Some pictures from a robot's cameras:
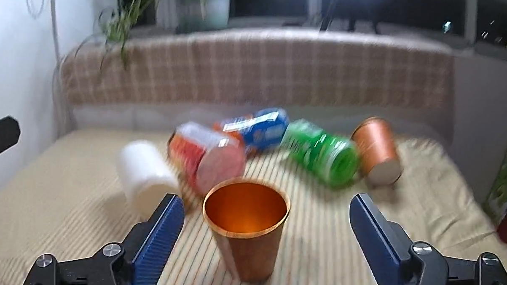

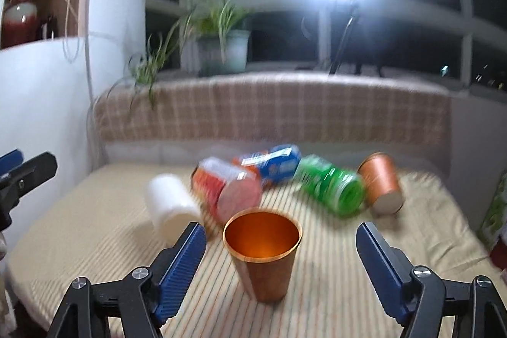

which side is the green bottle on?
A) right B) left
A) right
